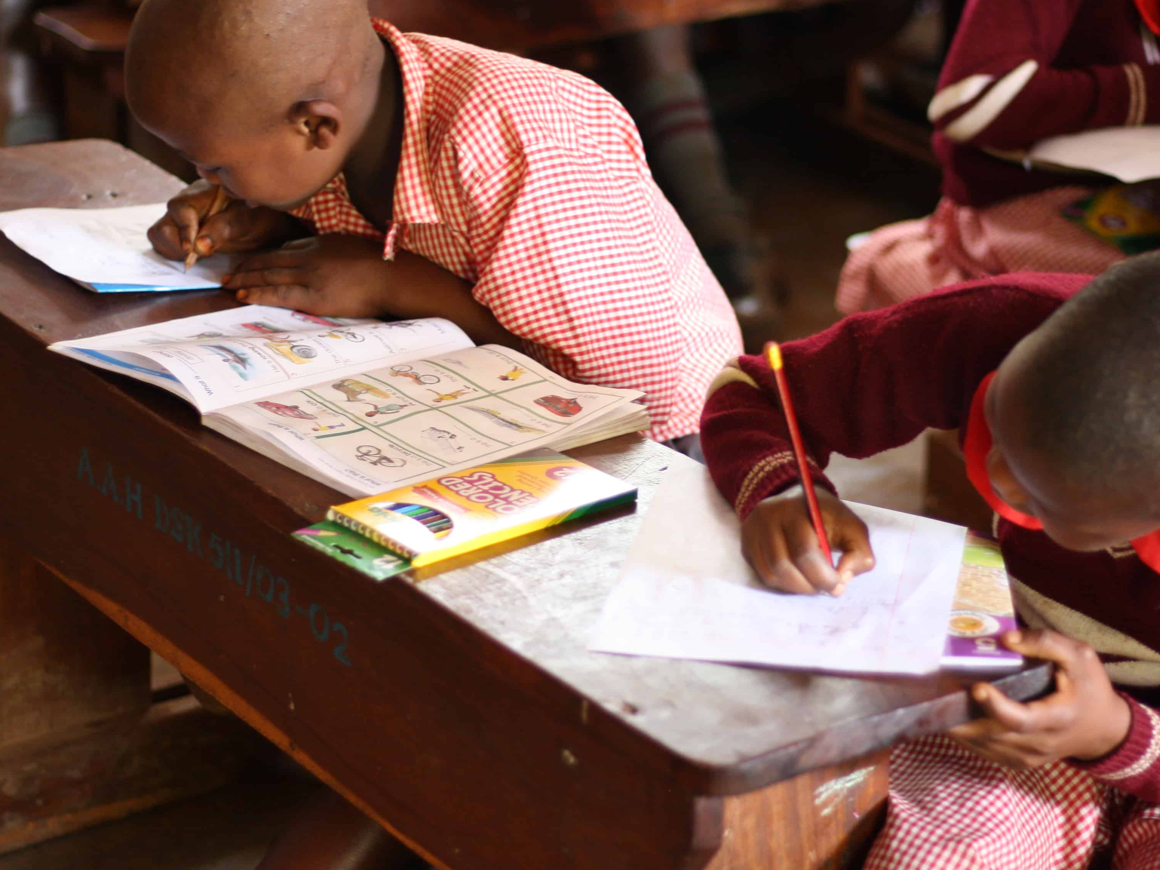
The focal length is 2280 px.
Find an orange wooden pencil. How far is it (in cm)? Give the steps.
Location: (799, 447)
Edges: (770, 343), (829, 563)
Span in the image = √((829 − 770)² + (563 − 343)²) = 228 px
Physical span ≈ 13.4 cm
Distance from the camera = focal length × physical span ÷ span in the image = 2280 × 13.4 ÷ 228 = 134.0 cm
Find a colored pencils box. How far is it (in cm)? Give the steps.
Location: (474, 507)
Edges: (298, 536), (629, 486)
Span in the image = √((629 − 298)² + (536 − 486)²) = 335 px
Physical span ≈ 20.5 cm
Distance from the camera = focal length × physical span ÷ span in the image = 2280 × 20.5 ÷ 335 = 139.5 cm
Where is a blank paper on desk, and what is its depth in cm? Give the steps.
Location: (764, 623)
Edges: (621, 578), (948, 605)
Span in the image = √((948 − 621)² + (605 − 578)²) = 328 px
Physical span ≈ 18.9 cm
Distance from the camera = focal length × physical span ÷ span in the image = 2280 × 18.9 ÷ 328 = 131.4 cm
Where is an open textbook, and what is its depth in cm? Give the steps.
Location: (359, 390)
Edges: (51, 346), (646, 426)
Span in the image = √((646 − 51)² + (426 − 346)²) = 600 px
Physical span ≈ 40.6 cm
Distance from the camera = focal length × physical span ÷ span in the image = 2280 × 40.6 ÷ 600 = 154.3 cm
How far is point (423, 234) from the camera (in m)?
1.75
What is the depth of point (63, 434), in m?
1.65
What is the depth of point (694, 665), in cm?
125.4
